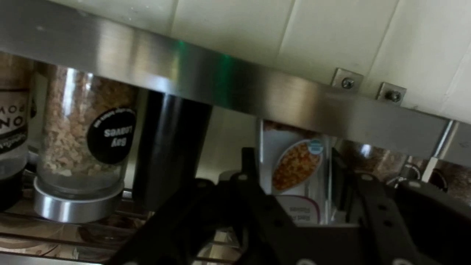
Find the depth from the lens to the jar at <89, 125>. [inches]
5.0 in
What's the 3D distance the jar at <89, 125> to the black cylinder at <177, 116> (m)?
0.043 m
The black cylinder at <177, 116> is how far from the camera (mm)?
149 mm
